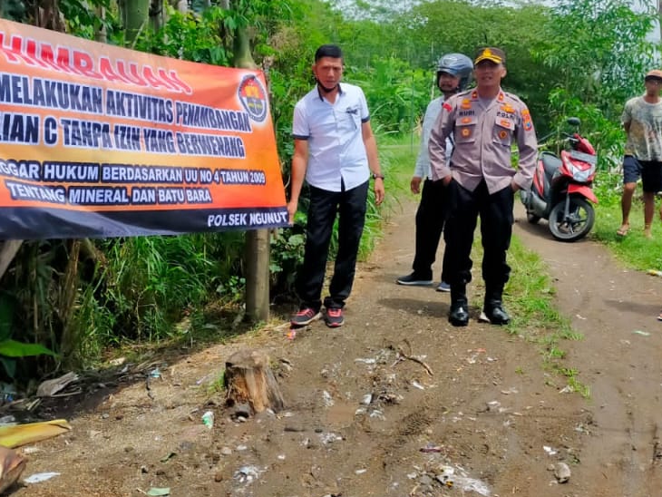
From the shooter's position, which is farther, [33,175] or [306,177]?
[306,177]

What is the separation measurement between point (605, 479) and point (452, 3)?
92.3ft

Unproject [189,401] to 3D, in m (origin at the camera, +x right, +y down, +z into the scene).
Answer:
(-0.78, 0.85, 4.00)

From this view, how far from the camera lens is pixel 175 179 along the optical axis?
13.4ft

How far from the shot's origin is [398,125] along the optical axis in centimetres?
1417

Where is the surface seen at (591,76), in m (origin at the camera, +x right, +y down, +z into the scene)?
(4.55, -3.02, 13.00)

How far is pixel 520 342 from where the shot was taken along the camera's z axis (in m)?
4.91

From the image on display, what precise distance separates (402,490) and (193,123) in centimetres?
235

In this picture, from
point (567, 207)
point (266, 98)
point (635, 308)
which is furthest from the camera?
point (567, 207)

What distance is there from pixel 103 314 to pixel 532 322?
118 inches

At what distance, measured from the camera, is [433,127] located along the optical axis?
541cm

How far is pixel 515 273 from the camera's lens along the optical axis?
659 cm

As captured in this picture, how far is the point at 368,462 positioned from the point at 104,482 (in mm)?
1176

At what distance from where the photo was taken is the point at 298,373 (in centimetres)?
430

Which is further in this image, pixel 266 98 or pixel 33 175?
pixel 266 98

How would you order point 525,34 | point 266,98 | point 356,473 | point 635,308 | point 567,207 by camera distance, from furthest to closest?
point 525,34 > point 567,207 > point 635,308 > point 266,98 > point 356,473

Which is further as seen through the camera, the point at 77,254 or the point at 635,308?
the point at 635,308

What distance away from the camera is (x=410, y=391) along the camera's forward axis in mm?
4164

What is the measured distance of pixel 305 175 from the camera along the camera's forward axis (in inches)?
206

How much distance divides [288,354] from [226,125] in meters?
1.48

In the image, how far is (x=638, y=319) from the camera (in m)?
5.70

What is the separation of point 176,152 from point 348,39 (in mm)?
7499

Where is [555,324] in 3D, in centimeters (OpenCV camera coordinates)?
(159, 54, 531)
